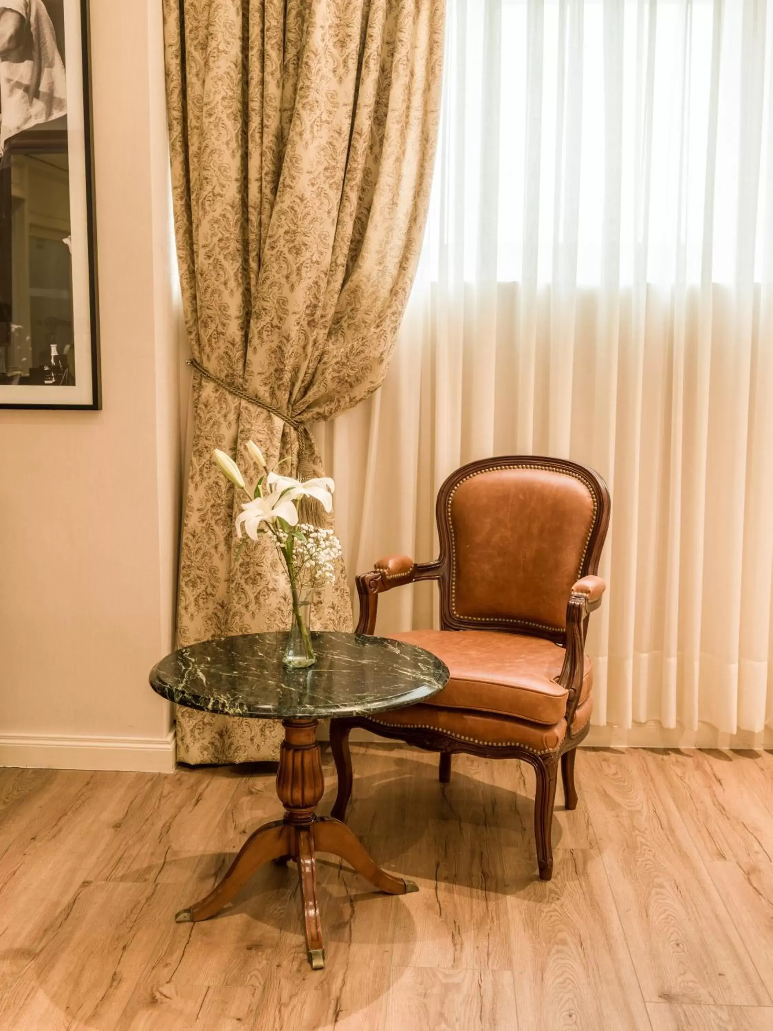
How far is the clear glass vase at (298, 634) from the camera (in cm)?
218.9
